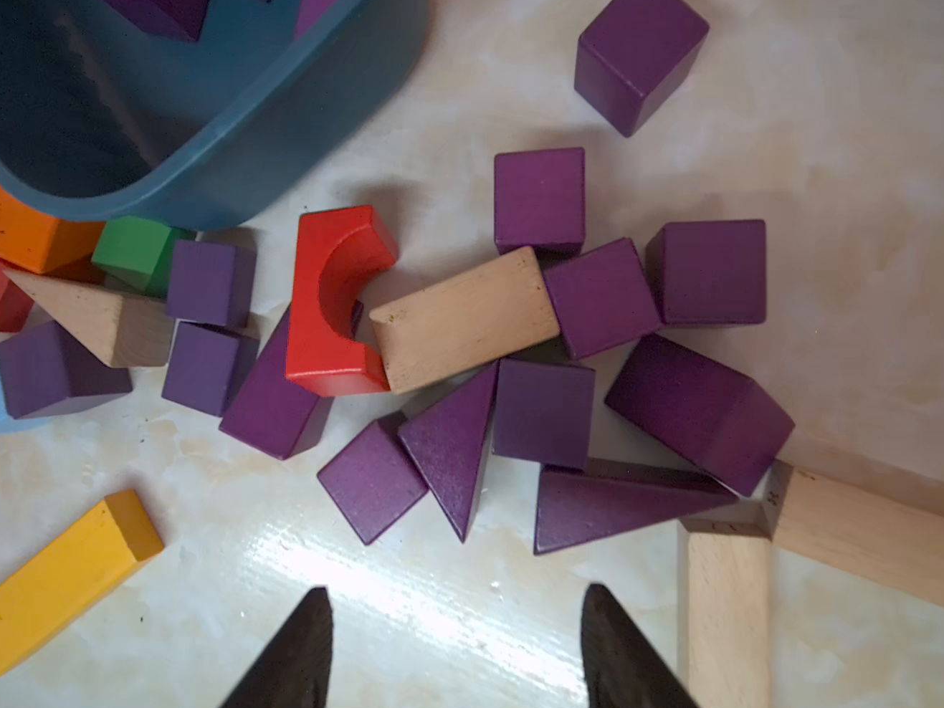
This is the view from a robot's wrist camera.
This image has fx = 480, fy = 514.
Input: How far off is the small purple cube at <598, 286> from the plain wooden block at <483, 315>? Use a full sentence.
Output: The straight-line distance between the plain wooden block at <483, 315> and the small purple cube at <598, 286> is 3.8 centimeters.
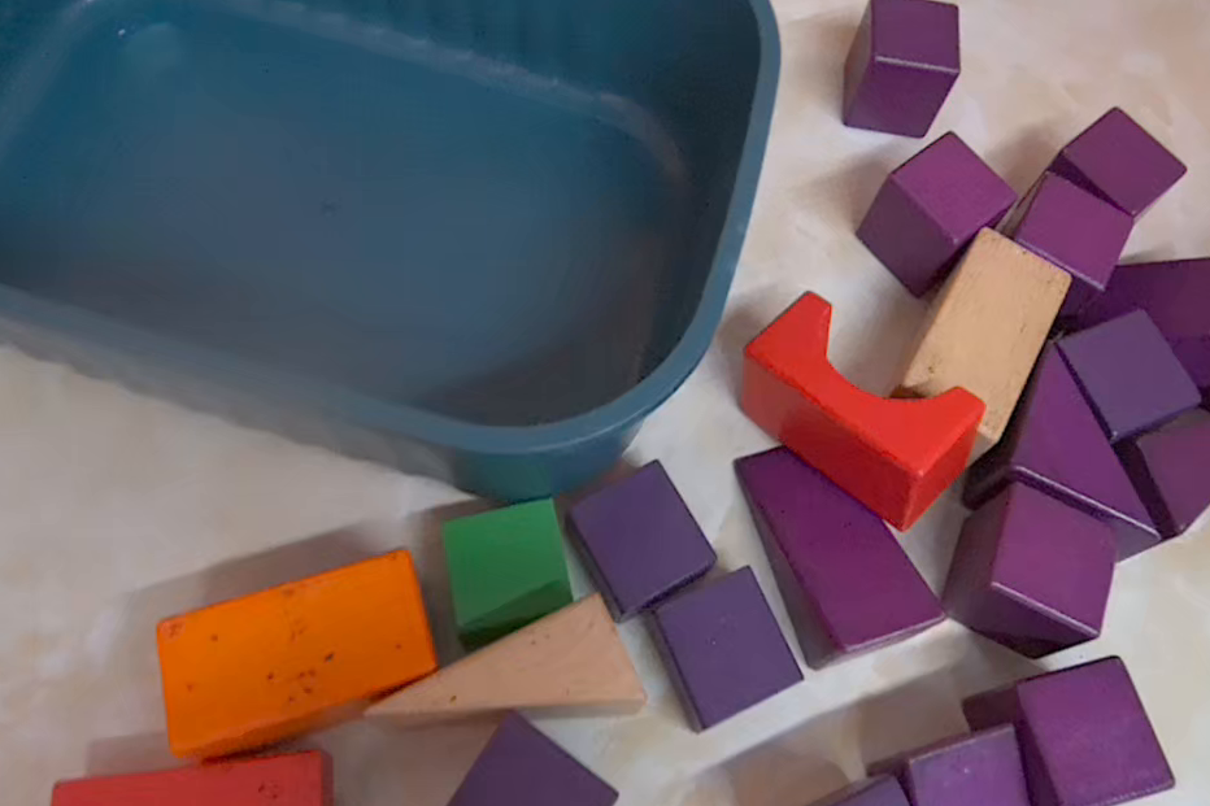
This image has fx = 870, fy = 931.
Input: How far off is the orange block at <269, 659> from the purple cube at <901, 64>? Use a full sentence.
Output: The straight-line distance between the purple cube at <901, 64> and the orange block at <269, 659> is 24.6 centimeters.
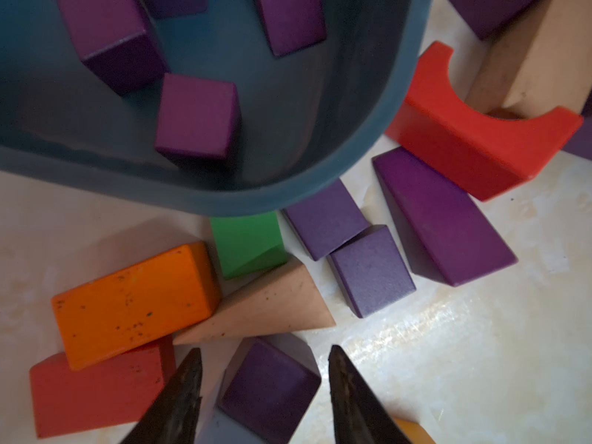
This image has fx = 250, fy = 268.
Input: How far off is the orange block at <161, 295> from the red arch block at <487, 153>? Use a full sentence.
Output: The straight-line distance between the red arch block at <487, 153> and the orange block at <161, 295> is 13.1 centimeters.
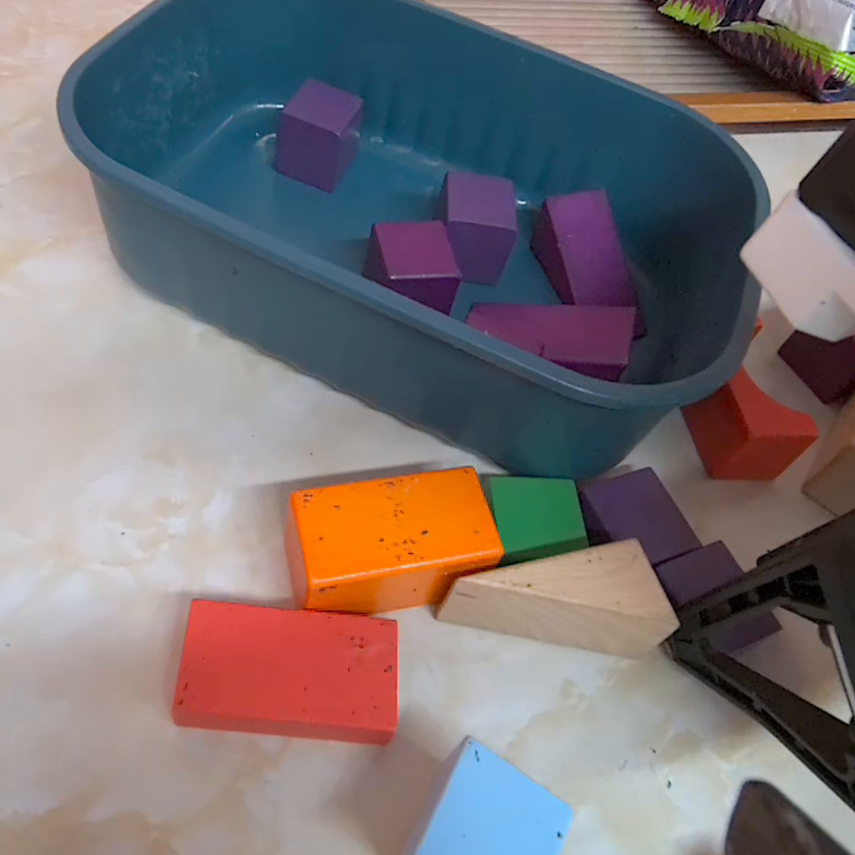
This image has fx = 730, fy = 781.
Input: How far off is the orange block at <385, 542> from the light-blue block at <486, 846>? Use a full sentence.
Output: The straight-line distance between the light-blue block at <486, 846> and the orange block at <385, 542> is 7.4 centimeters.
